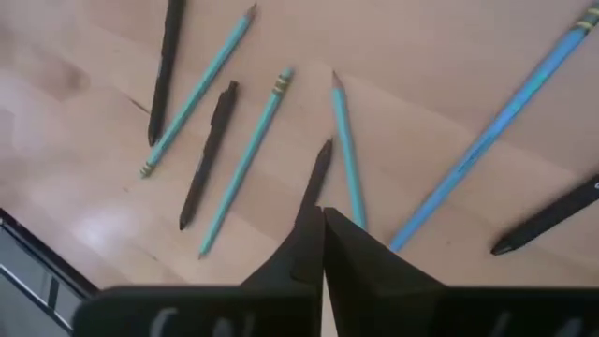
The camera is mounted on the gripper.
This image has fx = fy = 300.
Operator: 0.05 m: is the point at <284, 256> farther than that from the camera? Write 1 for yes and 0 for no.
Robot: 1
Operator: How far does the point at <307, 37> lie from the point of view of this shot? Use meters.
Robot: approx. 0.211 m
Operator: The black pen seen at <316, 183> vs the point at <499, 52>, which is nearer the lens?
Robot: the point at <499, 52>
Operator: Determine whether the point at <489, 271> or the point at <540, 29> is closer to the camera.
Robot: the point at <540, 29>
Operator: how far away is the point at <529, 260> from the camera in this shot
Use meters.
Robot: approx. 0.186 m
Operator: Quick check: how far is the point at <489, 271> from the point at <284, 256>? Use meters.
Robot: approx. 0.186 m
